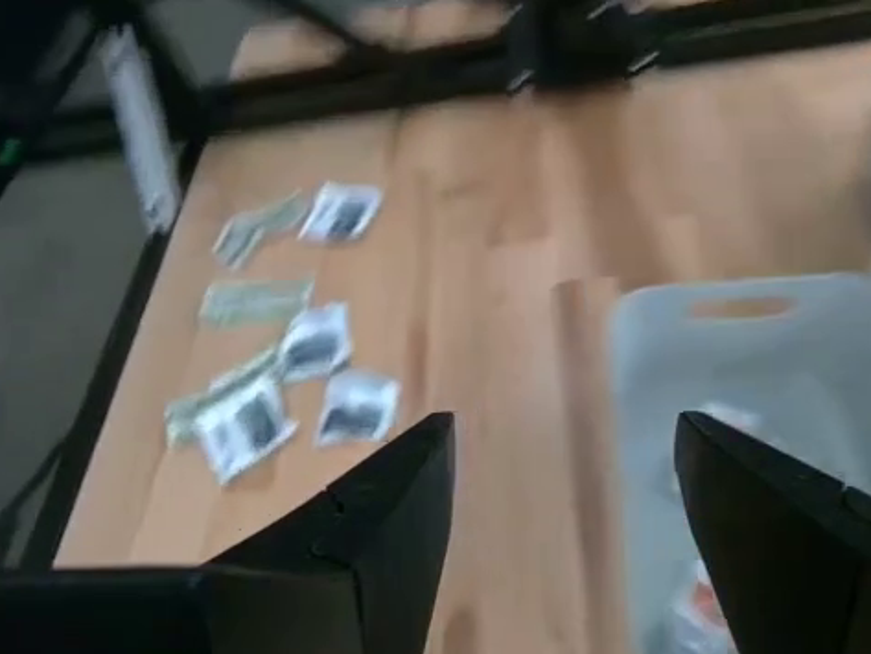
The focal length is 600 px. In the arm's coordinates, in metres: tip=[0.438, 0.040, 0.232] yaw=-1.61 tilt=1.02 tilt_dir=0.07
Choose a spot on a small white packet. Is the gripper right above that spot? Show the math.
Small white packet: pixel (361, 398)
Where the gripper would land: (622, 650)
Error right in the image ≈ -0.152 m
Error up in the image ≈ 0.148 m
Image right, in the arm's axes = (cos(yaw), sin(yaw)) = (cos(-1.61), sin(-1.61)) = (-0.039, -0.999)
Image up, in the arm's axes = (-sin(yaw), cos(yaw)) = (0.999, -0.039)
Move = error right × image right + error up × image up = -0.152 × (-0.039, -0.999) + 0.148 × (0.999, -0.039) = (0.154, 0.146) m
Goal = tip + move = (0.438, 0.040) + (0.154, 0.146) = (0.592, 0.186) m
Distance to move = √(0.154² + 0.146²) = 0.212 m
Lined up (within 0.02 m)? 0.212 ≥ 0.02, so no
